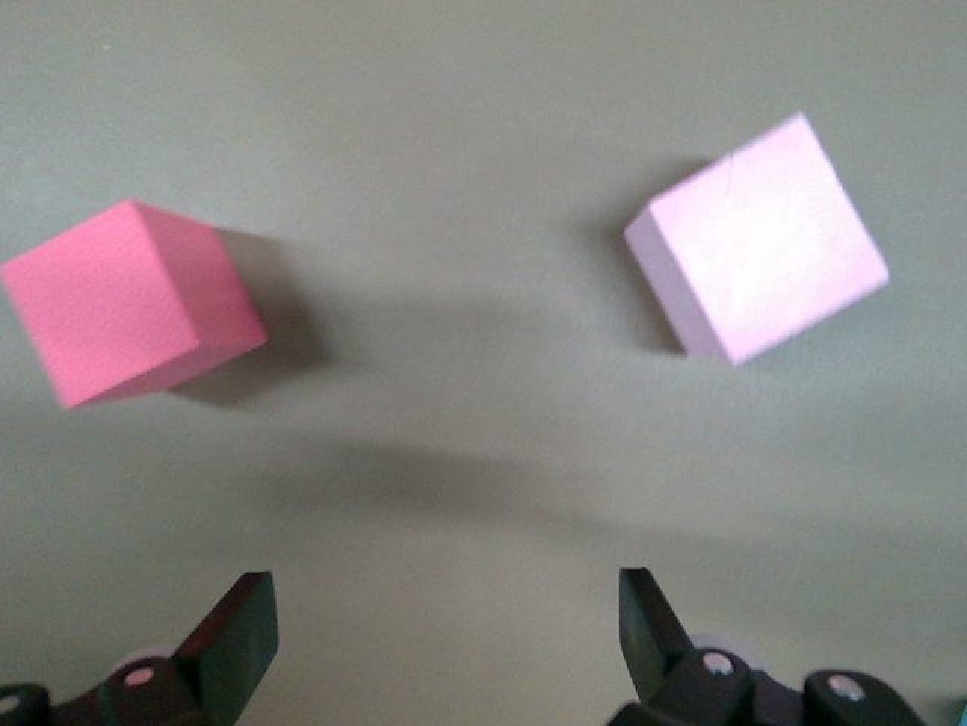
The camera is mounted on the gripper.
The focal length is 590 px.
Which way, left or right in the camera view, would the pink foam cube located at (753, 248) need to slide to close the horizontal gap with the pink block located at (132, 303)?
Left
After mirroring the image left-to-right, would the pink block located at (132, 303) sit to the left or right of the pink foam cube located at (753, 248)?
Right
